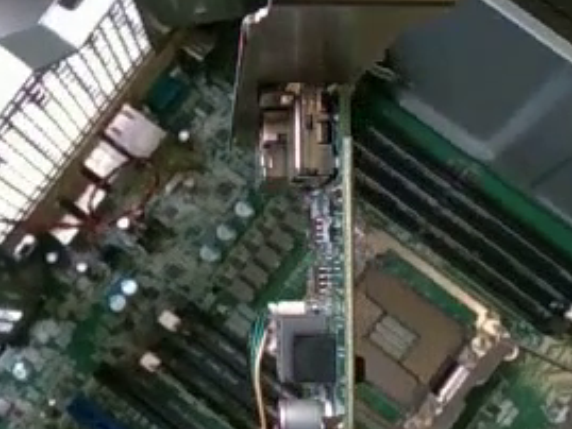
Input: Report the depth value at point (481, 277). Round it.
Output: It's roughly 16 in from the lens.
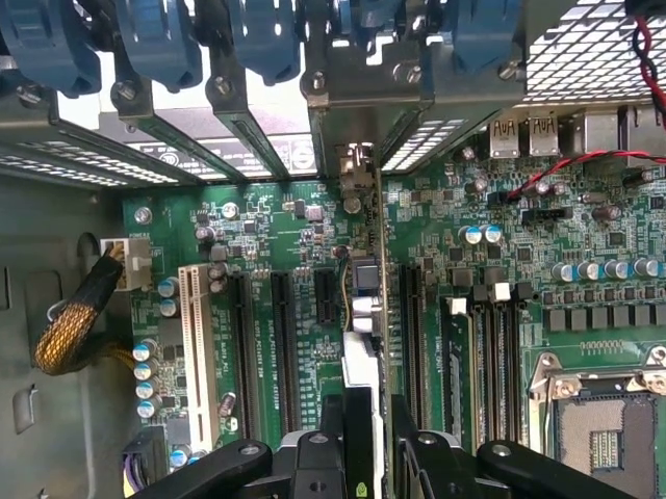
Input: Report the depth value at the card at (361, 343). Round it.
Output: It's roughly 6 in from the lens.
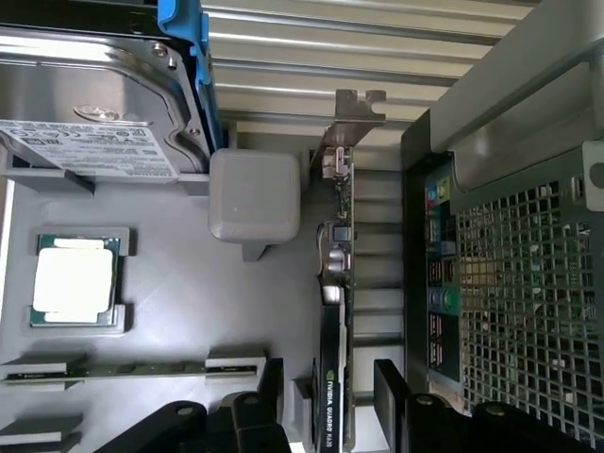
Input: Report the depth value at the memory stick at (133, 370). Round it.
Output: It's roughly 8 in from the lens.
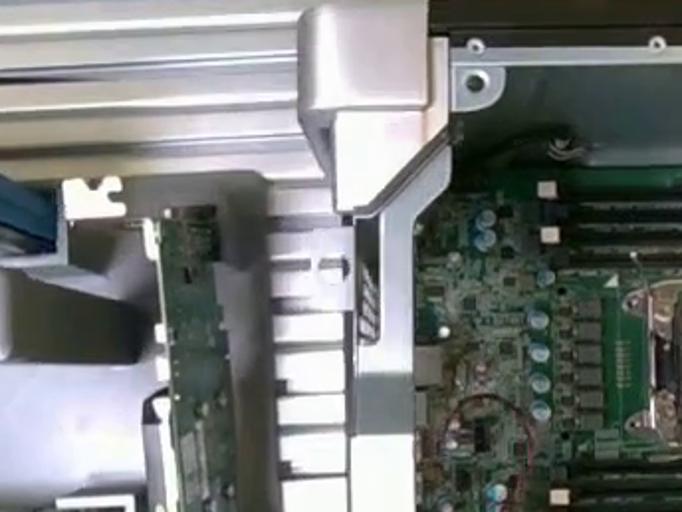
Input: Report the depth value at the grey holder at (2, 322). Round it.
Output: It's roughly 10 in from the lens.
